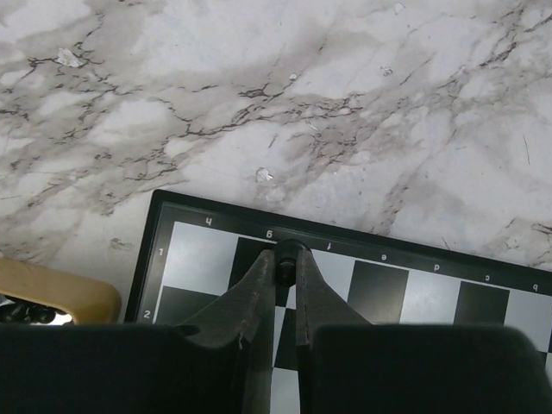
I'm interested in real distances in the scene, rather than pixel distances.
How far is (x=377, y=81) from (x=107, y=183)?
16.4 centimetres

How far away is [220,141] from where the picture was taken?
0.698 ft

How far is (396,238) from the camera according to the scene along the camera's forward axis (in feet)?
0.714

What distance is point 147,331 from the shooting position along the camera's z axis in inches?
1.37

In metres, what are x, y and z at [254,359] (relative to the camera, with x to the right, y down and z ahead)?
(-0.004, 0.029, 0.072)

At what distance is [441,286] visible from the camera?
0.660 ft

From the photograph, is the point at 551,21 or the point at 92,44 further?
the point at 551,21

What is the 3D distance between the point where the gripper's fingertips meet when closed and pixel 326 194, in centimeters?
7.6

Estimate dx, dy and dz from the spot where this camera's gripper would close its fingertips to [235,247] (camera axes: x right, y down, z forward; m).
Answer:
(-0.025, 0.001, 0.046)

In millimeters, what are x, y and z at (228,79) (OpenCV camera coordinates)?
(-27, -72, 214)

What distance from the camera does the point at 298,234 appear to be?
0.646 feet

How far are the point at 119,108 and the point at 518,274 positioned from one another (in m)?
0.244

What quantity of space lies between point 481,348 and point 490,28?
26.1 centimetres

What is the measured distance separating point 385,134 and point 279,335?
0.425 feet

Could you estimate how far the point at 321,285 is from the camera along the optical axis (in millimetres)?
104

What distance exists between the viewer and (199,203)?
19.5 cm

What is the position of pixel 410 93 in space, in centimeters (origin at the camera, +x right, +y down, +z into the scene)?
(8.2, -6.9, 22.1)

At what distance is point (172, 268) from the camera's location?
192 mm

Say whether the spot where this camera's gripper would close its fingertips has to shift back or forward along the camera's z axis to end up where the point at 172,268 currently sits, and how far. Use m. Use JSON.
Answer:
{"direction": "forward", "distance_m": 0.043}

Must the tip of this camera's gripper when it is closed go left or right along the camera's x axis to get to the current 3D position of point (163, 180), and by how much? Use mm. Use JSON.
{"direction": "left", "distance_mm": 66}

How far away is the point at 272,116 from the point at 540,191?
17.6 cm

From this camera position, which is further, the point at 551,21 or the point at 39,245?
the point at 551,21

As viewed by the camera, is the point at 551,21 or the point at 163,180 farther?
the point at 551,21

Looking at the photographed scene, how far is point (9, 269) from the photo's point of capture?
7.18 inches
